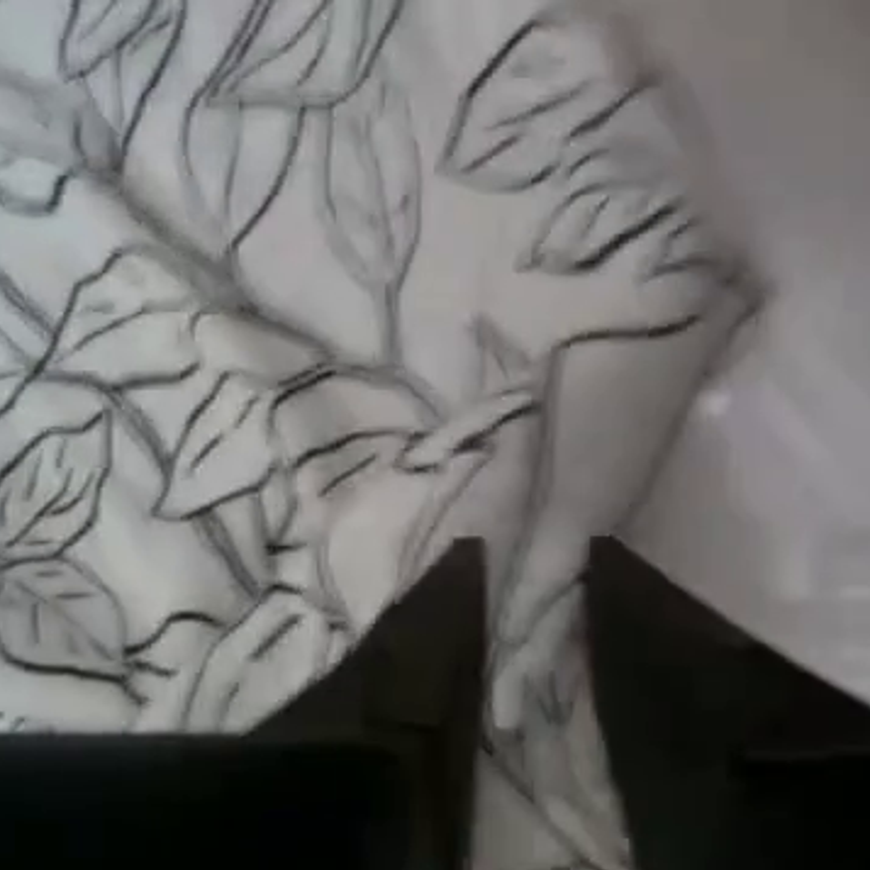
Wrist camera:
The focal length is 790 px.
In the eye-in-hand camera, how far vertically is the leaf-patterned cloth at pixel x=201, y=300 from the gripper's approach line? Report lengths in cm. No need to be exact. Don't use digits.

two centimetres up

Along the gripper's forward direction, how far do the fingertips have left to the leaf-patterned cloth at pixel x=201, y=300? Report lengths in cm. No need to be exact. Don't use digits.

eight centimetres

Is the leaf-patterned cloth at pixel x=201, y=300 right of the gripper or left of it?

left

